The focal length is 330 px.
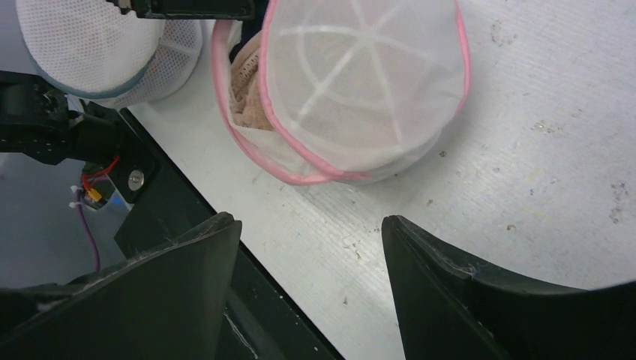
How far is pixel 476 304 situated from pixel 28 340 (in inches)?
2.97

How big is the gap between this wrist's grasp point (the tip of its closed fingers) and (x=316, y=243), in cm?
17.2

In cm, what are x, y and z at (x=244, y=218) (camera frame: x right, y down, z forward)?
(-7.8, 4.3, 35.7)

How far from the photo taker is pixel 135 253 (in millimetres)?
417

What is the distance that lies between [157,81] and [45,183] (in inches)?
12.99

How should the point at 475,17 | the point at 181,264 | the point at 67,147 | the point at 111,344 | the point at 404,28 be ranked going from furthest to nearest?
the point at 67,147, the point at 475,17, the point at 404,28, the point at 181,264, the point at 111,344

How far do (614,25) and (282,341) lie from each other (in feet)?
1.24

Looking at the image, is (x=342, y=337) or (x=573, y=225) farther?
(x=342, y=337)

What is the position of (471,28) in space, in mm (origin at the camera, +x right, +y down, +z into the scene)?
(137, -132, 283)

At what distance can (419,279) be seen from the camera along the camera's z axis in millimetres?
98

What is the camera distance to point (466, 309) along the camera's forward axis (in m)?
0.07

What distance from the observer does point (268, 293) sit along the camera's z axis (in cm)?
33.0

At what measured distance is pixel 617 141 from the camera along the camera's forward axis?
0.23 m

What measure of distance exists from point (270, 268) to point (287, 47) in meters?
0.22

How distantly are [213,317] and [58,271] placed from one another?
0.52 metres

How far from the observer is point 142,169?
431 mm

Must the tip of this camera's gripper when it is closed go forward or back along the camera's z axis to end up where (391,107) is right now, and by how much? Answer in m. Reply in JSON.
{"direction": "forward", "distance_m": 0.054}

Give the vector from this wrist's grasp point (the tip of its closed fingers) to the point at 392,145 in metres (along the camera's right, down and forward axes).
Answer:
(0.051, -0.040, 0.054)

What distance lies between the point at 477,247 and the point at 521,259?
0.03 metres

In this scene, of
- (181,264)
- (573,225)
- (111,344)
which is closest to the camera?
(111,344)

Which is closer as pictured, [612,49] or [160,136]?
[612,49]

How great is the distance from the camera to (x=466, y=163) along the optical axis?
0.880 feet

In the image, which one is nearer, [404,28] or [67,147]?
[404,28]

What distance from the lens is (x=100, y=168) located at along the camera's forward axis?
1.499 feet

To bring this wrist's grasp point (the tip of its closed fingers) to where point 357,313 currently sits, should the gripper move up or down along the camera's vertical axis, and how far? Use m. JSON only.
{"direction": "down", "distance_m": 0.101}

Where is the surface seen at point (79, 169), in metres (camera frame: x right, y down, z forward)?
(-0.371, -0.015, 0.505)

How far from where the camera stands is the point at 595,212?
22.7 centimetres
